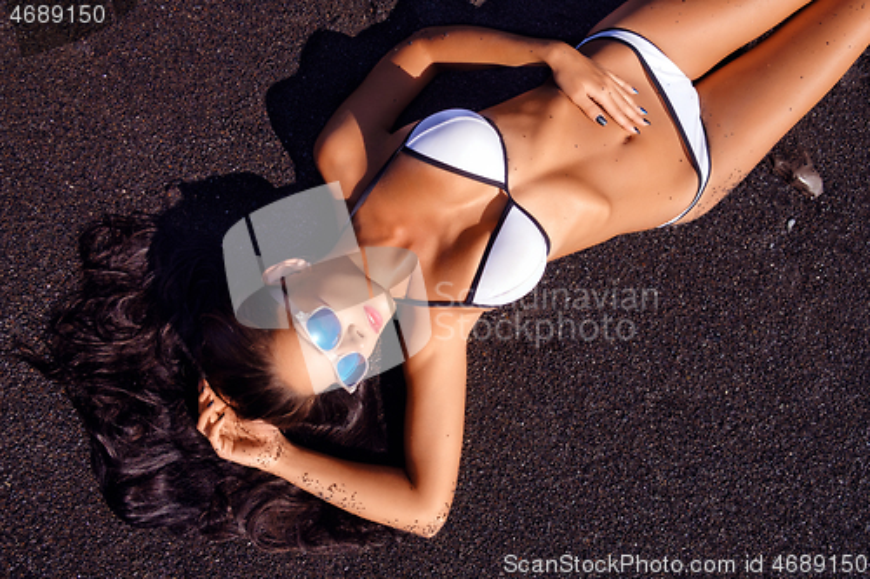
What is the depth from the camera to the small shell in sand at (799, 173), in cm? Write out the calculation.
Opposite edges: (771, 153), (823, 191)
Physical span parallel to the image plane ≈ 37.1 cm
Span in the image = √((823 - 771)² + (191 - 153)²) = 64 px
Focal length ≈ 500 px
Depth = focal length × physical span / span in the image = 500 × 37.1 / 64 = 289.8 cm
